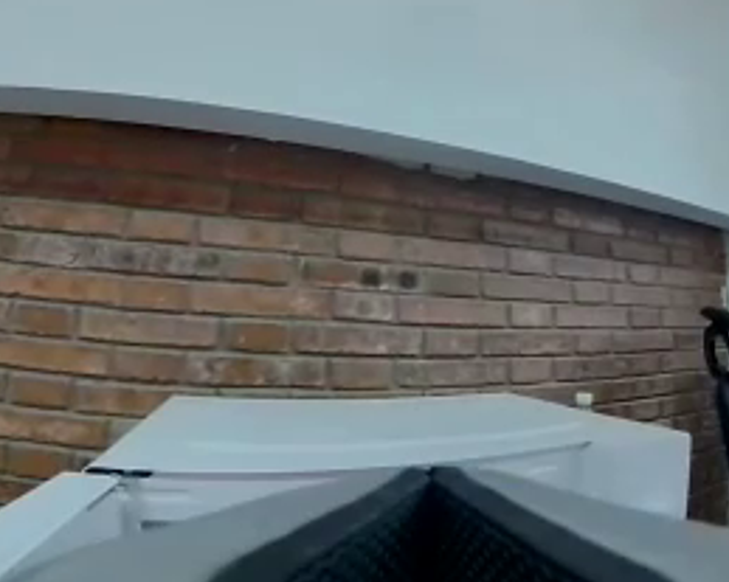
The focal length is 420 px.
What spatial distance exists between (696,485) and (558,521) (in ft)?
4.453

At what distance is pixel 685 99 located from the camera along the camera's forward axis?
2.914 feet

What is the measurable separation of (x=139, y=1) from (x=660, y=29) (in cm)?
128.5

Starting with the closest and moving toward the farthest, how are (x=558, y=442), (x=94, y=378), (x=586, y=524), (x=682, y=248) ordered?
(x=586, y=524) → (x=558, y=442) → (x=94, y=378) → (x=682, y=248)

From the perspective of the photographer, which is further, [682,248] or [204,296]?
[682,248]

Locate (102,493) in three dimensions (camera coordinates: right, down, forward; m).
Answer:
(-0.144, 0.109, 0.208)

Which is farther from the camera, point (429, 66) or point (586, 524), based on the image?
point (429, 66)

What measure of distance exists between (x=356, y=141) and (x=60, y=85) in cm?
49.6

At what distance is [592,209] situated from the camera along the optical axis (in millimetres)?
933

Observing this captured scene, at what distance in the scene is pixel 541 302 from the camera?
87.1 centimetres

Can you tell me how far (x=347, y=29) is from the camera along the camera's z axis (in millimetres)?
686

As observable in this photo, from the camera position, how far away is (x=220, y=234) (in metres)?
0.739

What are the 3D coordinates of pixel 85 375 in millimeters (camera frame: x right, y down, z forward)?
(-472, 143, 670)

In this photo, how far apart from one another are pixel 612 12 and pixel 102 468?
130.6 centimetres

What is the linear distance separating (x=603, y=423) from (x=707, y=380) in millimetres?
1029

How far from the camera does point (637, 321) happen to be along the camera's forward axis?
93.4 cm

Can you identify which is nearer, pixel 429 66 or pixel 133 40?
pixel 133 40

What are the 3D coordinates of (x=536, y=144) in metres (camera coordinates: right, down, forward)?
(0.327, -0.286, 0.748)

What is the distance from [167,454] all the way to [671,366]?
1172 mm

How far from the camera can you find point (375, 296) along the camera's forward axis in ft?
2.589

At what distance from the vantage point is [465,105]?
72.2cm

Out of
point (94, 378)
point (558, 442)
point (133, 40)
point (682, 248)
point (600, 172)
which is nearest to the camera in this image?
point (558, 442)

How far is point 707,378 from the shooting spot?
98.5cm
